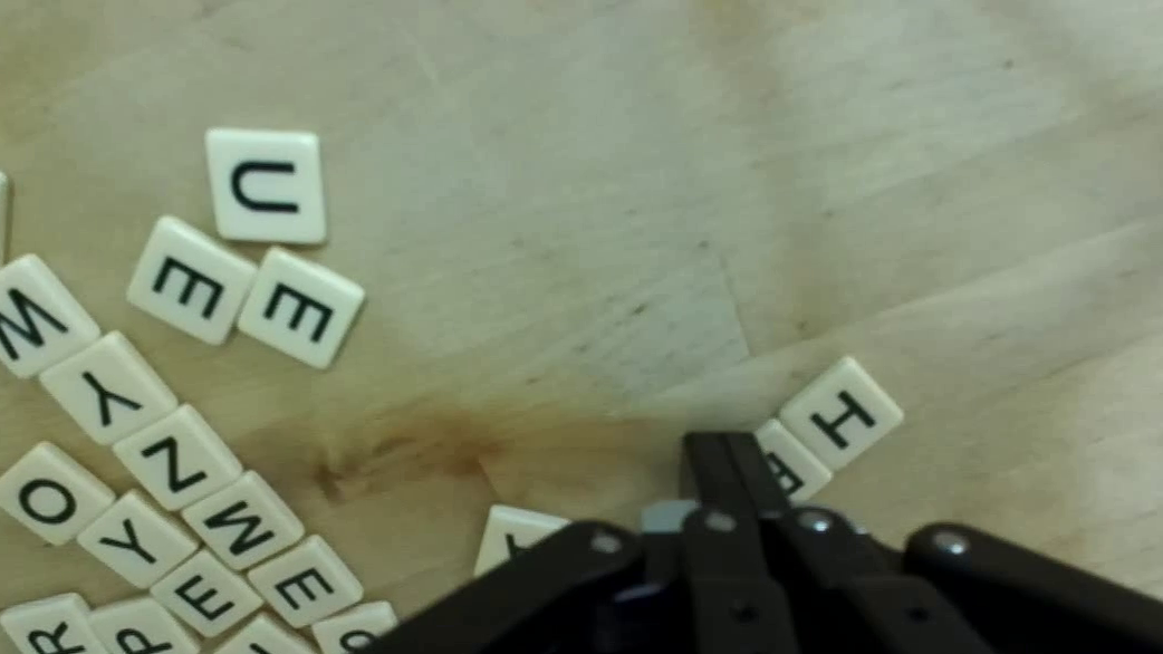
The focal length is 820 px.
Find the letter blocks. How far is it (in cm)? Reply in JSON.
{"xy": [180, 458], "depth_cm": 16.7}
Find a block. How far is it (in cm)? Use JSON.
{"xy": [800, 464], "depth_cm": 17.5}
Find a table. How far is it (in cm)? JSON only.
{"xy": [1018, 169], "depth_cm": 14.9}
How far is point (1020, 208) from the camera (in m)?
0.152
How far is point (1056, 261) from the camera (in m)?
0.157
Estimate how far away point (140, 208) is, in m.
0.148
